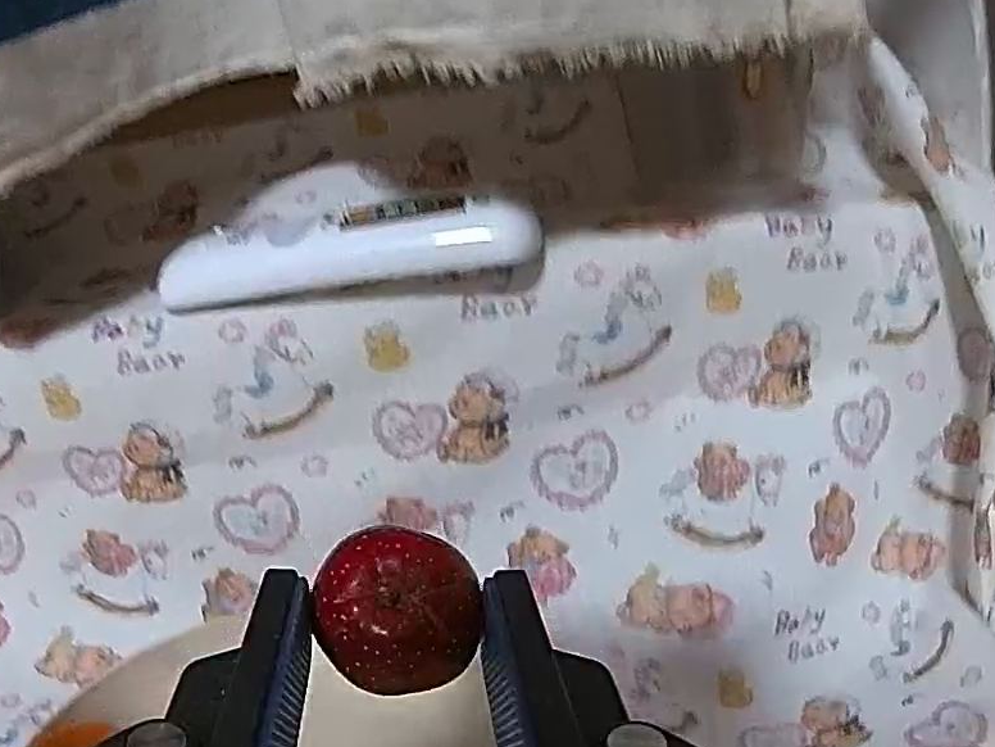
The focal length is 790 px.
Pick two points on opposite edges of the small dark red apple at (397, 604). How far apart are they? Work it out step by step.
Physical size ≈ 2.7 cm
Edges: (390, 526), (405, 694)
Apparent size = √((405 - 390)² + (694 - 526)²) = 169 px
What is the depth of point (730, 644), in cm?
29.3
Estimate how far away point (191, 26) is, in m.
0.282
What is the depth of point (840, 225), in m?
0.275
